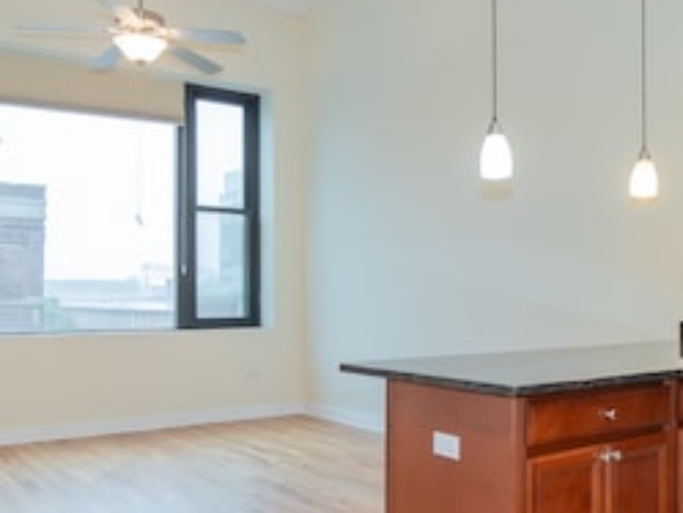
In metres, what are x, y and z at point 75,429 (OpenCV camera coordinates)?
(-2.05, 1.38, 6.67)

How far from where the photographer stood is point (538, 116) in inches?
203

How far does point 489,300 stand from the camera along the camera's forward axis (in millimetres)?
5557

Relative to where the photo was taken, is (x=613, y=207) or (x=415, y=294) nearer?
(x=613, y=207)

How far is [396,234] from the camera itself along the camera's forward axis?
6.50m

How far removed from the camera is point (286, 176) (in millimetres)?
7634

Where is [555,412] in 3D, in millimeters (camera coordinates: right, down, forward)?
(660, 479, 2402)

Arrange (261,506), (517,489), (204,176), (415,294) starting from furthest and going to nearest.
(204,176), (415,294), (261,506), (517,489)

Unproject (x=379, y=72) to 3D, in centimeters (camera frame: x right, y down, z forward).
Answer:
(35, -150, 672)

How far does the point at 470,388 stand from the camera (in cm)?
243

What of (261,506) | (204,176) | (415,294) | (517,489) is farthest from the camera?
(204,176)

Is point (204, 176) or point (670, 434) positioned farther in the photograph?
point (204, 176)

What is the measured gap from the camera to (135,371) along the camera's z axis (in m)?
6.96

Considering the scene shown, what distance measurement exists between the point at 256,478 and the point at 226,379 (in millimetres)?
2285

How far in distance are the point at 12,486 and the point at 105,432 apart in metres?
1.66

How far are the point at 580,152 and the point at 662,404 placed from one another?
2.48 metres

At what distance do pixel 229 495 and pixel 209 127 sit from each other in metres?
3.81

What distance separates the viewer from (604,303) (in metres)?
4.63

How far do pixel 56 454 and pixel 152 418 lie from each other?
1054 millimetres

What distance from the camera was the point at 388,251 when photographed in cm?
660

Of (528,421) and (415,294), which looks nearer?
(528,421)

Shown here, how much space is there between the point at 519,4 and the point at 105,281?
400cm

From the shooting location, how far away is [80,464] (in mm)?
5651
